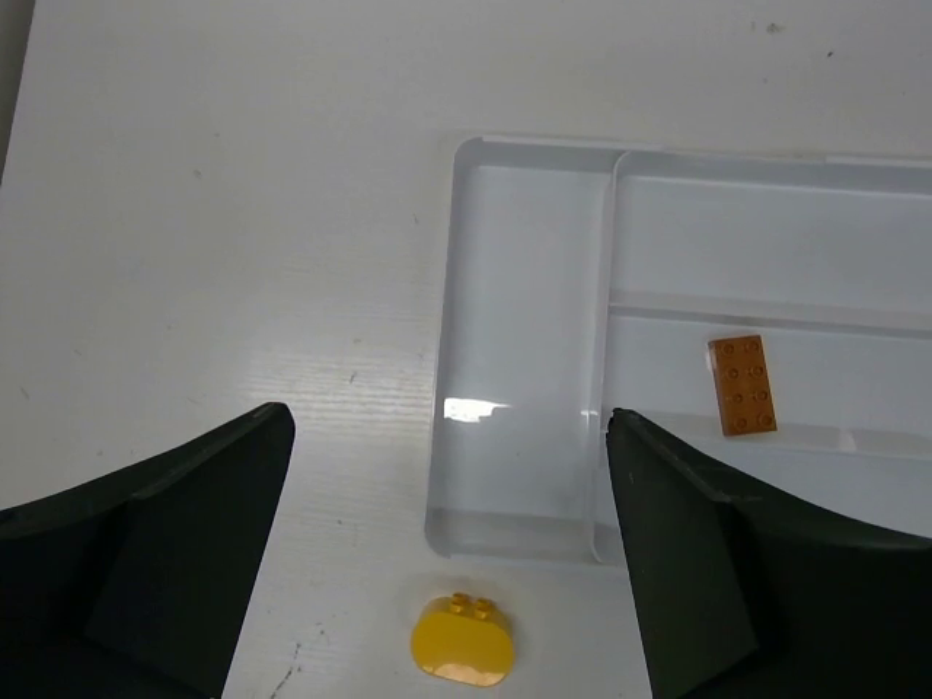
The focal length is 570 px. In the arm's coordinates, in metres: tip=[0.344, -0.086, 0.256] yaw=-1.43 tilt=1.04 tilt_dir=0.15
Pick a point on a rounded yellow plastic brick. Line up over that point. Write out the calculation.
Rounded yellow plastic brick: at (460, 640)
Spot straight below the gripper: (468, 436)
Error right in the picture ≈ -0.003 m
Error up in the picture ≈ -0.123 m
Picture right, in the arm's axes = (cos(yaw), sin(yaw)) = (cos(-1.43), sin(-1.43)) = (0.140, -0.990)
Picture up, in the arm's axes = (-sin(yaw), cos(yaw)) = (0.990, 0.140)
Move = error right * picture right + error up * picture up = -0.003 * (0.140, -0.990) + (-0.123) * (0.990, 0.140) = (-0.122, -0.014) m
Goal = tip + move = (0.344, -0.086) + (-0.122, -0.014) = (0.222, -0.100) m
Distance to move = sqrt((-0.122)^2 + (-0.014)^2) = 0.123 m
Lined up before moving (within 0.02 m)? 0.123 >= 0.02, so no
